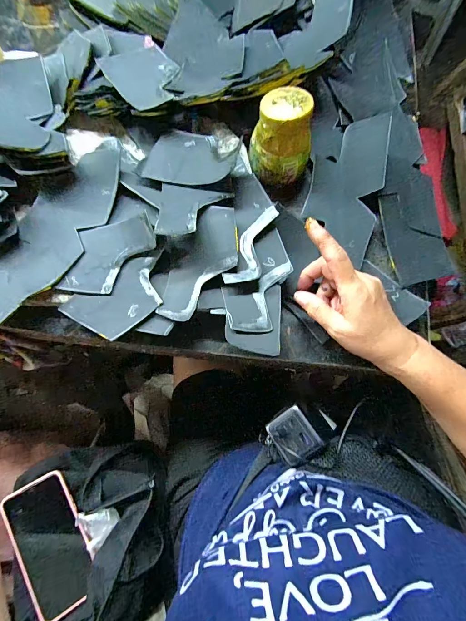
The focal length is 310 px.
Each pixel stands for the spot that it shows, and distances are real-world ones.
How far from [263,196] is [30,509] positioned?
52.0 centimetres

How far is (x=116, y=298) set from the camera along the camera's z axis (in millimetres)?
332

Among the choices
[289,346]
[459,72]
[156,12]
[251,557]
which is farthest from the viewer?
[459,72]

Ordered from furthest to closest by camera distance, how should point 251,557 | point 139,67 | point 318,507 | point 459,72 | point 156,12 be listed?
point 459,72 → point 156,12 → point 139,67 → point 318,507 → point 251,557

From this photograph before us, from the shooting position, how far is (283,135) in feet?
1.085

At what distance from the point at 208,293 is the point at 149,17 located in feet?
1.412

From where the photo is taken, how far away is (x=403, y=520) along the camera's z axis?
0.802 feet

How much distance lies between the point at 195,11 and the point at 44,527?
30.47 inches

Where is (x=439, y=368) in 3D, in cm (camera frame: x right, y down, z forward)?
(19.2, 5.4, 28.4)

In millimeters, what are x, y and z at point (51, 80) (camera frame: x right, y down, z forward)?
(-243, -308, 408)

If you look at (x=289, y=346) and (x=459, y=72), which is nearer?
(x=289, y=346)

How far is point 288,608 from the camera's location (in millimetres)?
200

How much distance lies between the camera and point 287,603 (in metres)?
0.204

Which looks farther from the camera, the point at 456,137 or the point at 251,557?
the point at 456,137

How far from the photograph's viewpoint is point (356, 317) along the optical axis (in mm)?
283

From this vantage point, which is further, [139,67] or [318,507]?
[139,67]

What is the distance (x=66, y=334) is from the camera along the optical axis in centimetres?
34.8

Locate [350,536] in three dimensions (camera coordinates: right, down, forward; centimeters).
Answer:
(9.3, 17.8, 24.1)

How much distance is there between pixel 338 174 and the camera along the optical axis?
375 mm

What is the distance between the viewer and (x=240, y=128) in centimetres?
40.2

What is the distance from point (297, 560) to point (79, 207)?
0.402 m

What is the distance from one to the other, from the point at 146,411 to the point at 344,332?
383mm

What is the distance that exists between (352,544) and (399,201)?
0.366 metres
